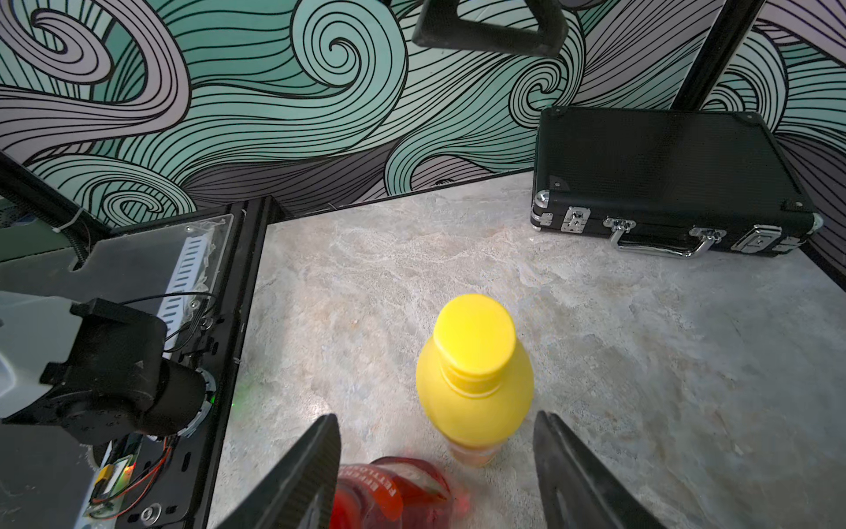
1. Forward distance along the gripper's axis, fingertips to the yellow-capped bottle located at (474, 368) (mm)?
7 millimeters.
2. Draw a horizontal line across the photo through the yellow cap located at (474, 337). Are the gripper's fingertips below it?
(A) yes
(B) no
(A) yes
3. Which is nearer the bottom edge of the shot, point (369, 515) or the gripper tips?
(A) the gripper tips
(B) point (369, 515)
(B) point (369, 515)
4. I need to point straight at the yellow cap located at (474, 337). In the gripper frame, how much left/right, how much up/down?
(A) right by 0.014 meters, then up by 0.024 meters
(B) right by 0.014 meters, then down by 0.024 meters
(A) right by 0.014 meters, then up by 0.024 meters
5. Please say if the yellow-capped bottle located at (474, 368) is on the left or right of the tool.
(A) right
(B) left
(A) right
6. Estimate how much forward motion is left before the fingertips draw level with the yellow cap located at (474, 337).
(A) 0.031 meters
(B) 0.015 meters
(B) 0.015 meters
